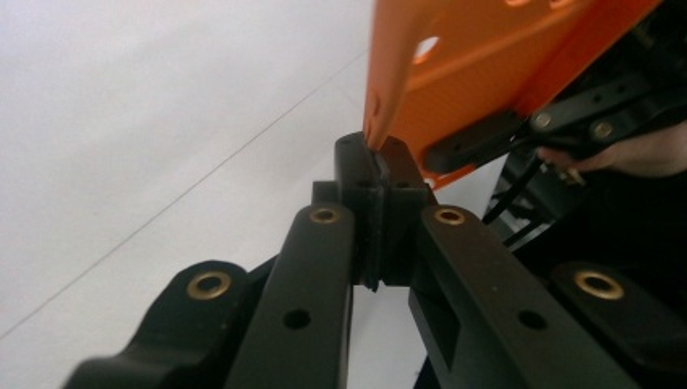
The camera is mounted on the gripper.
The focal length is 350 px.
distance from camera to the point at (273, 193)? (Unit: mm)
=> Approximately 249 mm.
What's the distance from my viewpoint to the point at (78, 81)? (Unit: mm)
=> 214 mm or so.
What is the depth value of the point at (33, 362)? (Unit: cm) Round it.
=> 16 cm or so.
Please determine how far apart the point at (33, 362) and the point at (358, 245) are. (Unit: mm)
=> Around 169 mm.
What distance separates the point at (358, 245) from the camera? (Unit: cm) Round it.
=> 9 cm.
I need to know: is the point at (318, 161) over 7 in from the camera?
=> Yes.
